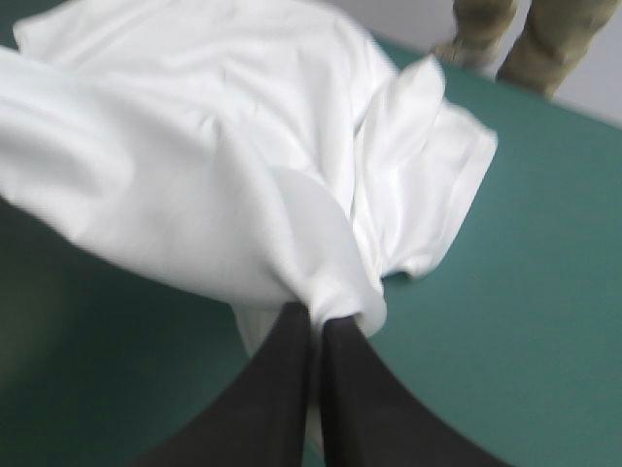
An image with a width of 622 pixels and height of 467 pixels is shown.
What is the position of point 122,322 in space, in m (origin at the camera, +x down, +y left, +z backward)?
(0.093, 0.155, -0.402)

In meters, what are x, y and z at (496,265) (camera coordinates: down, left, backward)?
(0.048, -0.164, -0.426)

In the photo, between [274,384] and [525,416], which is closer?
[274,384]

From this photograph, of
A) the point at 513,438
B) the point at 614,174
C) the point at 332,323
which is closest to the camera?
the point at 332,323

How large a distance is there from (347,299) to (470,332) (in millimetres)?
319

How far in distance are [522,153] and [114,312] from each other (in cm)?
40.5

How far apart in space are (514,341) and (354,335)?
34.7 cm

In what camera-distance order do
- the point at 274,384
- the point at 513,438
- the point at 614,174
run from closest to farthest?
the point at 274,384, the point at 513,438, the point at 614,174

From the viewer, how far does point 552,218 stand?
446 millimetres

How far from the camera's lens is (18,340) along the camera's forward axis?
39.5cm

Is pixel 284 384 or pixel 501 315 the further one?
pixel 501 315

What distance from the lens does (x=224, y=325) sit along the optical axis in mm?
401

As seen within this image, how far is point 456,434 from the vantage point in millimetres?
69

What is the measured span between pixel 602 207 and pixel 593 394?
0.557 ft

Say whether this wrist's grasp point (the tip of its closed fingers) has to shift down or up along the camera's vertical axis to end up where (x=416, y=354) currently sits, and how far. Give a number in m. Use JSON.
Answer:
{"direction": "down", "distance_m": 0.085}

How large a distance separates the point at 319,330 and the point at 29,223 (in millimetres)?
418

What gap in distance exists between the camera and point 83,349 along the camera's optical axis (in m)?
0.392

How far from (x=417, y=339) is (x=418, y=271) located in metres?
0.056

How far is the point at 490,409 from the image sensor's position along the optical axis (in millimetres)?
376

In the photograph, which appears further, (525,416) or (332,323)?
(525,416)

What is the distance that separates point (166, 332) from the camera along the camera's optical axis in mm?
398

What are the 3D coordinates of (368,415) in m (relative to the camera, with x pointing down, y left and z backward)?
(0.031, -0.009, -0.072)

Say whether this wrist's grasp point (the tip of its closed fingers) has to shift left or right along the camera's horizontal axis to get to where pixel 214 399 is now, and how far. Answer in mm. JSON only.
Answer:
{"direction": "left", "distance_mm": 76}

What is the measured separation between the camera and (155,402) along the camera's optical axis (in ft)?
1.234

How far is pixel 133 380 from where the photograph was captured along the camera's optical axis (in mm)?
382

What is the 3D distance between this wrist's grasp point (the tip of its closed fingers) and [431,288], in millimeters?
314

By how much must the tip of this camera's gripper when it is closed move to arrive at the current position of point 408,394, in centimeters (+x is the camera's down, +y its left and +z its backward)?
(-0.2, -1.5, 4.2)
